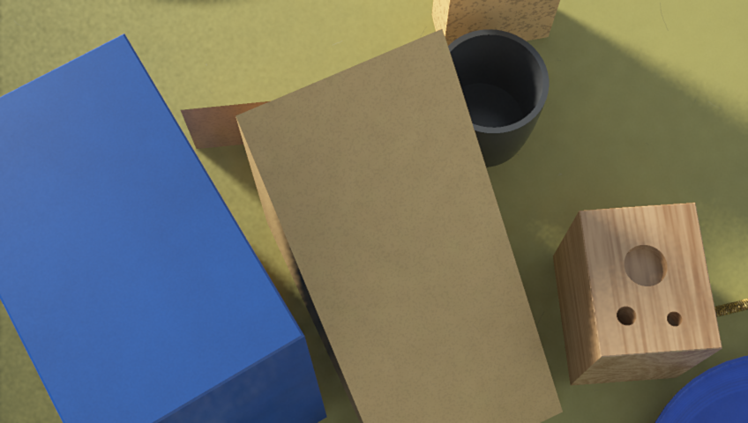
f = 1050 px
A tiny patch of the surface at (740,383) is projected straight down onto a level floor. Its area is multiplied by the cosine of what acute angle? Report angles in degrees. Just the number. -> 23
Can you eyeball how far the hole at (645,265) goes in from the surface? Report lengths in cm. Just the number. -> 0.8
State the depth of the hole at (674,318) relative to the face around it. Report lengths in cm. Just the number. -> 1.2
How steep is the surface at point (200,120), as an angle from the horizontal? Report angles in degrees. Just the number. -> 90
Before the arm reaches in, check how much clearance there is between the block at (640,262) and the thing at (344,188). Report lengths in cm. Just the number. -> 1.0
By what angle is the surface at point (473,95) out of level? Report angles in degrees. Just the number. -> 0
